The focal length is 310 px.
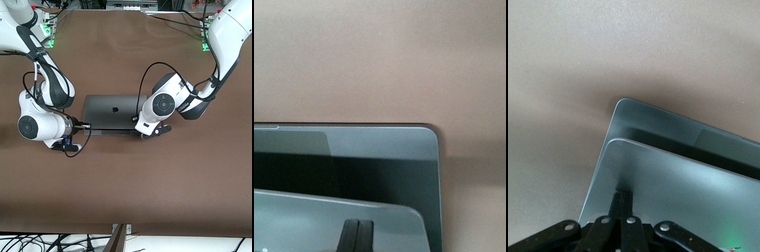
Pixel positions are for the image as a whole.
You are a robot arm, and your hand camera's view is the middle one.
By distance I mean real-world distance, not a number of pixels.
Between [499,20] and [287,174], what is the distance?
0.202 meters

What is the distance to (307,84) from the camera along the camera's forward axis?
230mm

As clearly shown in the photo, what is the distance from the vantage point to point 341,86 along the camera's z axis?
22.3 cm

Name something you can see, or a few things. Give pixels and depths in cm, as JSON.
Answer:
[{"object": "lid", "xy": [283, 230], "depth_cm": 21.8}]

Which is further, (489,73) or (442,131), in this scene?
(442,131)

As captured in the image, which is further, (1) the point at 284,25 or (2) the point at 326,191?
(2) the point at 326,191

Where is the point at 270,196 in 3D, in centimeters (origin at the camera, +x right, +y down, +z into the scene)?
(-7.4, 4.8, 20.7)

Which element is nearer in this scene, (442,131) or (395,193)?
(442,131)

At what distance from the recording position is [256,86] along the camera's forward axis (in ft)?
0.798

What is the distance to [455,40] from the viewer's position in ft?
0.618

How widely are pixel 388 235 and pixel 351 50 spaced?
0.402ft

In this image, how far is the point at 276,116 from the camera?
251mm

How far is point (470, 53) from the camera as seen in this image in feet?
0.620

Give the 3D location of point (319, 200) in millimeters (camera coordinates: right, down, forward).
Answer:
(-38, 47, 193)

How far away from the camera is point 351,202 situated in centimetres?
18.4

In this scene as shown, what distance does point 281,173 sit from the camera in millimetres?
267

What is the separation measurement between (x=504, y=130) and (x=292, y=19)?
16.3 cm

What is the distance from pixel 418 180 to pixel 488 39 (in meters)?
0.110
